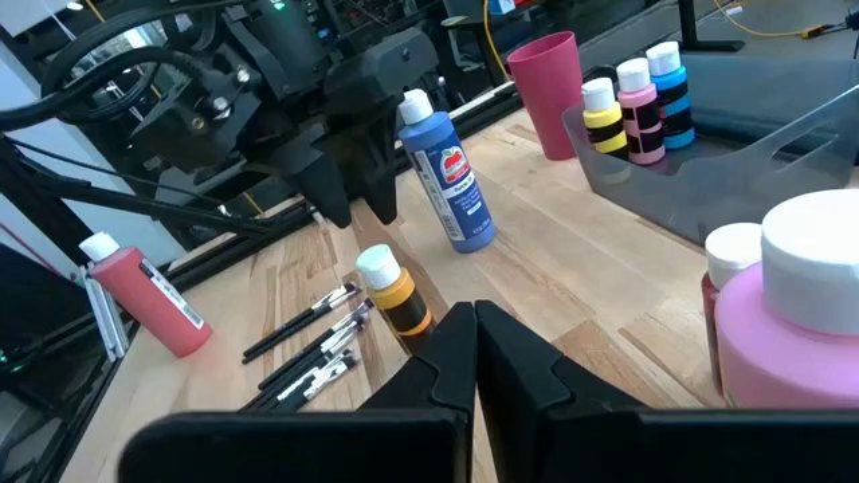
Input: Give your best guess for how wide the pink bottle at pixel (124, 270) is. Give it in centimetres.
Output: around 5.1 centimetres
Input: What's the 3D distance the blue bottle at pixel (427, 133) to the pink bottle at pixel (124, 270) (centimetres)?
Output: around 35.5 centimetres
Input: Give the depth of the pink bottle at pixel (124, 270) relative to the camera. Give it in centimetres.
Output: around 45.7 centimetres
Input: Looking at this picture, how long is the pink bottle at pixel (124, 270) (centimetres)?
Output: around 16.5 centimetres
